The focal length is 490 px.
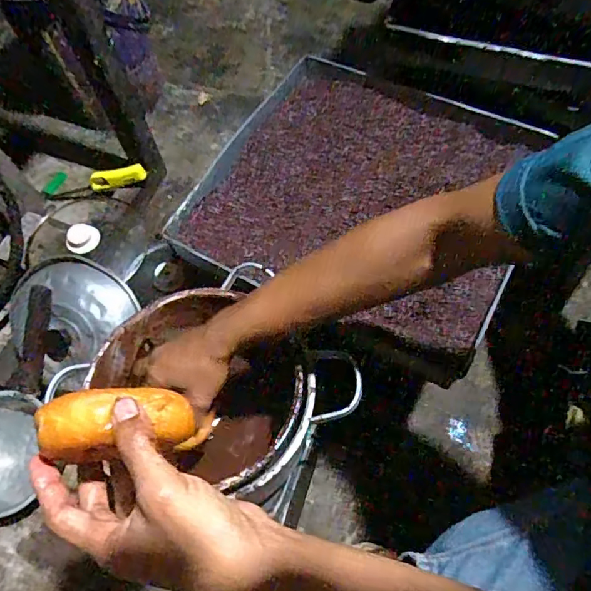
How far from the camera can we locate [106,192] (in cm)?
103.6

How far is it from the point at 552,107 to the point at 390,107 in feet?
0.801

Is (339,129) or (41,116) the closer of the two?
(339,129)

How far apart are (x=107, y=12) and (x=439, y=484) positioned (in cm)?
105.4

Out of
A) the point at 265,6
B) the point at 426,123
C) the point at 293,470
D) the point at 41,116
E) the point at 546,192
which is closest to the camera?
the point at 546,192

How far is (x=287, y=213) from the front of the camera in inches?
29.94

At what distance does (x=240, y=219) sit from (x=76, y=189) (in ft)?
1.696

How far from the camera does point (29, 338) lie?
0.801 meters

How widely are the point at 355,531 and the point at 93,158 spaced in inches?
37.68

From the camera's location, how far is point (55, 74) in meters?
1.030

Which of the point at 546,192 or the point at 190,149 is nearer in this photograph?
the point at 546,192

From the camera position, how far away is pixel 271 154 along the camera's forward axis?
2.657 feet

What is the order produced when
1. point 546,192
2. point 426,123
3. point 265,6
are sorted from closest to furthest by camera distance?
point 546,192 < point 426,123 < point 265,6

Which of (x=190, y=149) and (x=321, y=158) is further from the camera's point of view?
(x=190, y=149)

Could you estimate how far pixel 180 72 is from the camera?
3.750 feet

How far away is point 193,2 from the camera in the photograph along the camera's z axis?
3.959ft

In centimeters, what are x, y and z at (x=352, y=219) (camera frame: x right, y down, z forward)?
(8.4, -11.3, 73.2)

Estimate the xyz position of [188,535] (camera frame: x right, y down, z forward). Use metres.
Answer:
(-0.057, 0.128, 0.263)

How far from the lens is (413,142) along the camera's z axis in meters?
0.807

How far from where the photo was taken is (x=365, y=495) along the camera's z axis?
80.7 cm

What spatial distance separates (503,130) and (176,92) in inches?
29.38

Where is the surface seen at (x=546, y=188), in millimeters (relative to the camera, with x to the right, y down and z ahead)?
(162, -69, 319)

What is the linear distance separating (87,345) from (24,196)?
34.9cm
